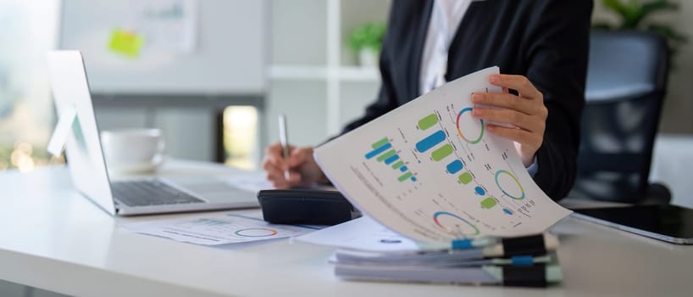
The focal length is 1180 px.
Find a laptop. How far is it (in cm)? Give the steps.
Position in the image: (96, 163)
Edge pixels: (48, 70), (248, 207)
Size in the image = √((248 − 48)² + (207 − 70)²) = 242 px
True size ≈ 31.9 cm
Distance = focal length × true size ÷ size in the image = 1180 × 31.9 ÷ 242 = 155.5 cm
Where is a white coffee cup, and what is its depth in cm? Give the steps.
Position in the image: (133, 149)
Edge pixels: (103, 148), (163, 151)
Size in the image = √((163 − 103)² + (151 − 148)²) = 60 px
True size ≈ 9.7 cm
Distance = focal length × true size ÷ size in the image = 1180 × 9.7 ÷ 60 = 190.8 cm
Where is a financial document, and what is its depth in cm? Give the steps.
Position in the image: (439, 171)
Edge pixels: (317, 148), (568, 212)
Size in the image = √((568 − 317)² + (212 − 148)²) = 259 px
True size ≈ 27.2 cm
Distance = focal length × true size ÷ size in the image = 1180 × 27.2 ÷ 259 = 123.9 cm
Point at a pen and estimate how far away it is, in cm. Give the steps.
Position in the image: (284, 142)
Edge pixels: (281, 114), (287, 181)
Size in the image = √((287 − 281)² + (181 − 114)²) = 67 px
True size ≈ 9.9 cm
Distance = focal length × true size ÷ size in the image = 1180 × 9.9 ÷ 67 = 174.4 cm
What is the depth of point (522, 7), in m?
1.76
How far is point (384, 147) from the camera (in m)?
1.22
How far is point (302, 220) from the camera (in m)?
1.40
